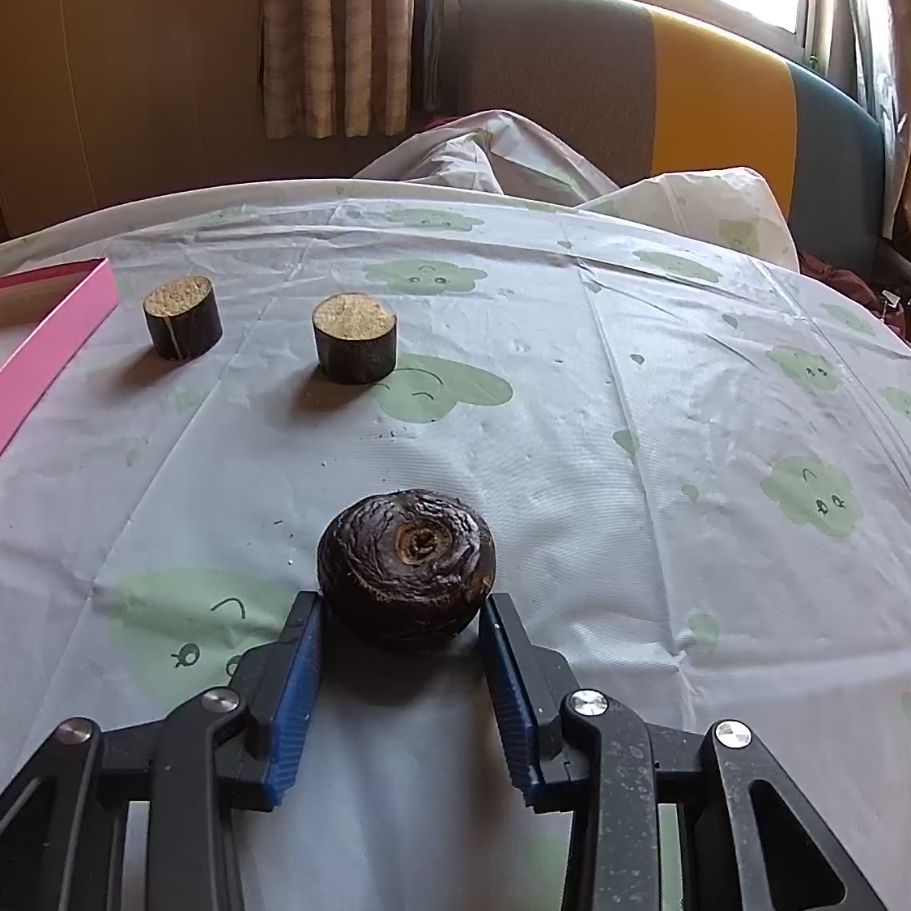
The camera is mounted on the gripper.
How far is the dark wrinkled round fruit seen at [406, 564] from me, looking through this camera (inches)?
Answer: Around 4.5 in.
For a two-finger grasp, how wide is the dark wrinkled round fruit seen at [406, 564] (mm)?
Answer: Something like 42 mm.
